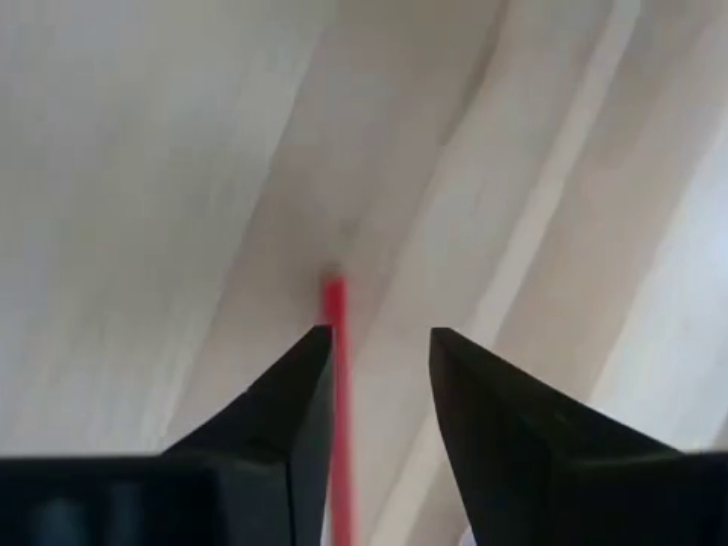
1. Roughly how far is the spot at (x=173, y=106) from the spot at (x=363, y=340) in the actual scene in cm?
8.9
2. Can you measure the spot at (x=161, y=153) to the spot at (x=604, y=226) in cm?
14.9
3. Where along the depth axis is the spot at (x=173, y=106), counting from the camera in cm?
13.2
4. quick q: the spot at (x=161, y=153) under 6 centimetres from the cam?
Nope
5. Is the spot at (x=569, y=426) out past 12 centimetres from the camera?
Nope
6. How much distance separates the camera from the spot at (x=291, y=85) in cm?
14.0
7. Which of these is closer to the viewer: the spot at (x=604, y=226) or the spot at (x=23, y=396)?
spot at (x=23, y=396)
